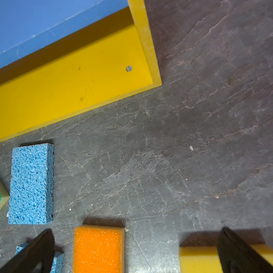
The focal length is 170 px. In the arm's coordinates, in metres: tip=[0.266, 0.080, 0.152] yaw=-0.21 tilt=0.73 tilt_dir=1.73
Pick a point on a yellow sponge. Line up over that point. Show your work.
Yellow sponge: pixel (198, 270)
Where the gripper would land: (164, 204)
Offset right in the picture ≈ 0.036 m
Offset up in the picture ≈ -0.058 m
Picture right, in the arm's axes = (cos(yaw), sin(yaw)) = (cos(-0.21), sin(-0.21)) = (0.978, -0.208)
Picture up, in the arm's axes = (-sin(yaw), cos(yaw)) = (0.208, 0.978)
Move = offset right × picture right + offset up × picture up = 0.036 × (0.978, -0.208) + (-0.058) × (0.208, 0.978) = (0.023, -0.064) m
Target = tip + move = (0.266, 0.080) + (0.023, -0.064) = (0.289, 0.016) m
Distance to move = √(0.023² + (-0.064)²) = 0.068 m
Lined up before the move (within 0.02 m)? 0.068 ≥ 0.02, so no
